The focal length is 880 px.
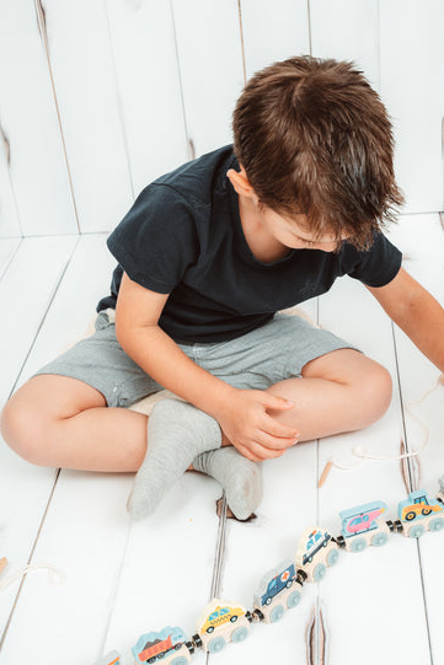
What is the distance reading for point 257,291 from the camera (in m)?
1.01

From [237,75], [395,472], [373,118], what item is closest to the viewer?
[373,118]

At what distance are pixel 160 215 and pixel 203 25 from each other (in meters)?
0.69

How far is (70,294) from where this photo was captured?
4.85 ft

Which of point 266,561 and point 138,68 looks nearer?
point 266,561

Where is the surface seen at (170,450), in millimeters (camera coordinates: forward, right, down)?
(943, -56, 127)

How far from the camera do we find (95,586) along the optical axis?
0.88 meters

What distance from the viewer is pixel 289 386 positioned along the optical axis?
1020 mm

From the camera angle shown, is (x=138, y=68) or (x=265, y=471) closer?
(x=265, y=471)

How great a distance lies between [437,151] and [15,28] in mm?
781

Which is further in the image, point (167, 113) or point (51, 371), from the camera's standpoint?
point (167, 113)

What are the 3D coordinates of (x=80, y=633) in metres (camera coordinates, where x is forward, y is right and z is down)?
(0.82, -0.13, 0.28)

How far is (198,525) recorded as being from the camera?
946 millimetres

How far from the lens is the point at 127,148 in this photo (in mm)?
1627

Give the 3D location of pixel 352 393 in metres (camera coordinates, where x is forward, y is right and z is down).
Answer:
(1.03, 0.15, 0.07)

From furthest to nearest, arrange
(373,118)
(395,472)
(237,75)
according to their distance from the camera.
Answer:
(237,75) → (395,472) → (373,118)

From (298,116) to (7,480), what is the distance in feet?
1.82

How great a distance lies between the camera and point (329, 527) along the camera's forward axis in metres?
0.93

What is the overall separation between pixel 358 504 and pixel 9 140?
104 cm

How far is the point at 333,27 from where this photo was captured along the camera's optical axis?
1.49 m

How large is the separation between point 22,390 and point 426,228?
86cm

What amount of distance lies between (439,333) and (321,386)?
0.16 metres

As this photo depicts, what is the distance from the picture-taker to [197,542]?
921mm
